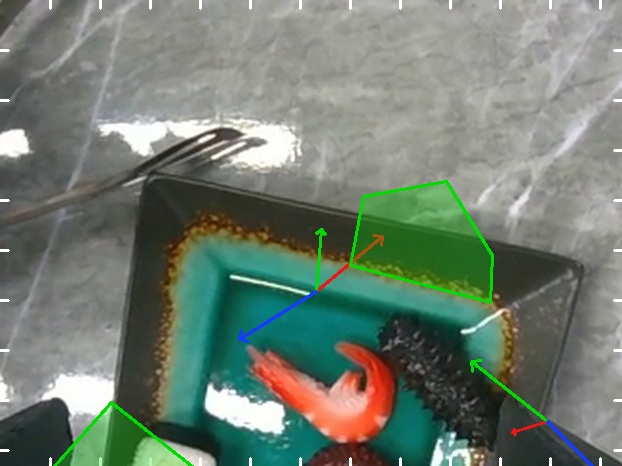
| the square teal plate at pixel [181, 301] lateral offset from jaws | 0.06 m to the left |
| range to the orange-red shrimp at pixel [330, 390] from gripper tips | 0.21 m |
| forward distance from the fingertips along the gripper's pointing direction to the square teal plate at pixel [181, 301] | 0.17 m |
